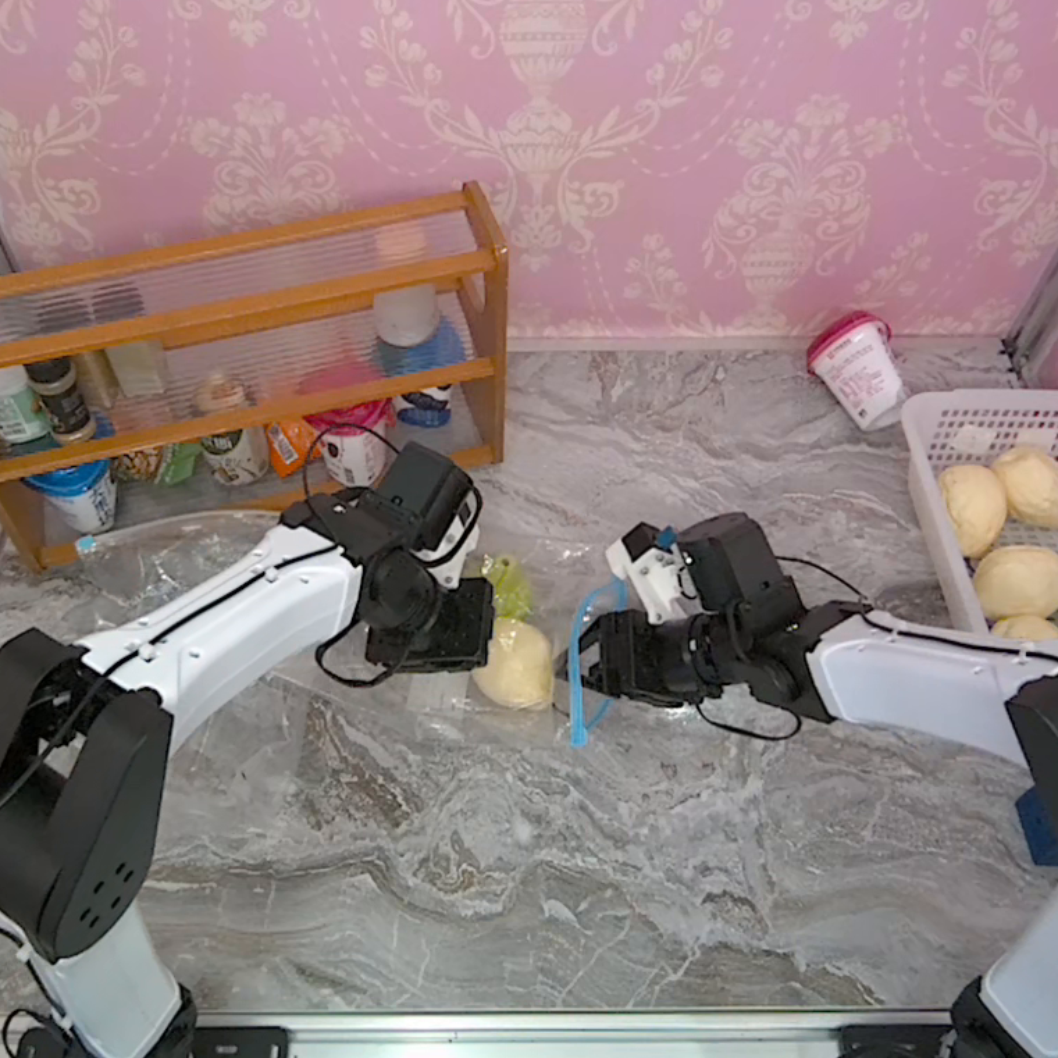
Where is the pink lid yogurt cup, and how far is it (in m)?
(855, 356), 1.126 m
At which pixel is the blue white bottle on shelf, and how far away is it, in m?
(414, 335), 1.017 m
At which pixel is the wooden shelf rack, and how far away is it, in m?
(106, 392), 0.954 m
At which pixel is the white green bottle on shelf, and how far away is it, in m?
(6, 398), 0.899 m
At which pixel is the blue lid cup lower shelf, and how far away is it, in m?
(82, 499), 0.988 m
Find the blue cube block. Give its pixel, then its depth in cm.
(1055, 843), 50.8 cm
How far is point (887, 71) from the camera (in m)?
0.979
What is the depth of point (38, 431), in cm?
93.4
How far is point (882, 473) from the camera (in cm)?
111.1
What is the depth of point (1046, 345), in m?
1.227
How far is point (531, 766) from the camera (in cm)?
90.8
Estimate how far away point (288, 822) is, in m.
0.876
